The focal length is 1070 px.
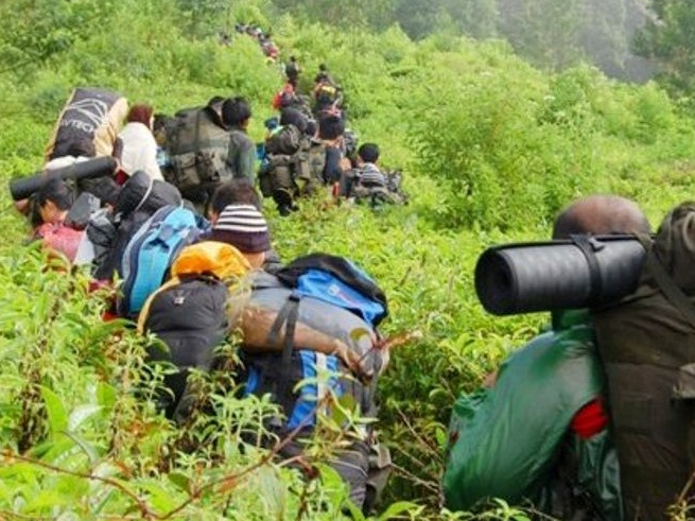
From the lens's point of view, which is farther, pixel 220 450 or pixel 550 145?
pixel 550 145

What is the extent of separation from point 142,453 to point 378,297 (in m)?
1.29

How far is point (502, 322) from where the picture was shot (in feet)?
13.7

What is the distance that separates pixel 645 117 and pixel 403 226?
16798 mm

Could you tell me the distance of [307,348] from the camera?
306cm

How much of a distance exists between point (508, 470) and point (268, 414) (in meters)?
0.59

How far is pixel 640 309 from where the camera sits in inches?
96.7

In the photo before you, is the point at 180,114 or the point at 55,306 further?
the point at 180,114

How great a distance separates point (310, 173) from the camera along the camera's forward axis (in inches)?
372

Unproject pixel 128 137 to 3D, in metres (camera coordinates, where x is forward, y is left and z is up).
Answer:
(6.53, 1.33, 0.75)

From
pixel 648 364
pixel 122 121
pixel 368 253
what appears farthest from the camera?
pixel 122 121

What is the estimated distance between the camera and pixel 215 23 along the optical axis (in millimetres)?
27689

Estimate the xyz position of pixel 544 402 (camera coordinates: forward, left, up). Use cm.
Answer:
(252, -47, -34)

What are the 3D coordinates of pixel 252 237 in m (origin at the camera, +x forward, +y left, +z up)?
(3.71, 0.33, 0.08)

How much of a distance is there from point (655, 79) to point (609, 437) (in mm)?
35691

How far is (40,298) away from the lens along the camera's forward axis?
2.95 metres

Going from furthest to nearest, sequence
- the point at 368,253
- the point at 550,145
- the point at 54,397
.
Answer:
1. the point at 550,145
2. the point at 368,253
3. the point at 54,397

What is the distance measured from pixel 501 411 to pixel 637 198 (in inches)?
433

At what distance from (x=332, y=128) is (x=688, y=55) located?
26607 mm

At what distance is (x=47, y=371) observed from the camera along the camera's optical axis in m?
2.22

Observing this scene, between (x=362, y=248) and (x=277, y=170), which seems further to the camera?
(x=277, y=170)

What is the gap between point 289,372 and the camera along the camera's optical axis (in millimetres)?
3046

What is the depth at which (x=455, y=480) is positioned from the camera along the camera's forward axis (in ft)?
8.76
